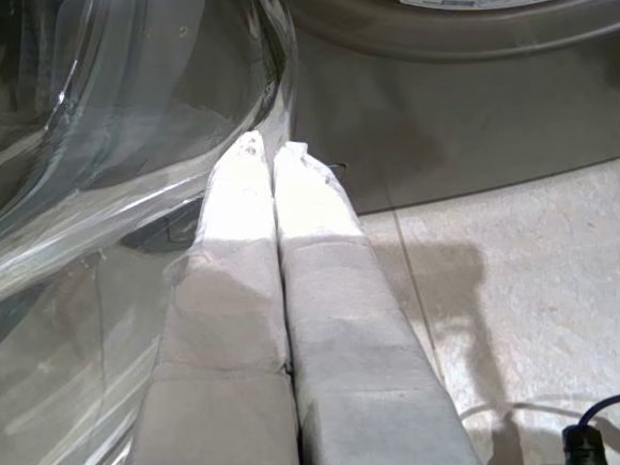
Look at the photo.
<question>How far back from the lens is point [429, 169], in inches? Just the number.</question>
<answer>30</answer>
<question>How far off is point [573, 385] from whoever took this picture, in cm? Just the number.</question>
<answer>80</answer>
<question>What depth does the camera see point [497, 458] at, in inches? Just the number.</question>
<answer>30</answer>
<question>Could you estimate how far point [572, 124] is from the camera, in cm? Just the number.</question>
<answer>76</answer>
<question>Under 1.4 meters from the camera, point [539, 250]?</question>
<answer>yes</answer>
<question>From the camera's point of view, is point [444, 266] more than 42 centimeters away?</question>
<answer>yes</answer>
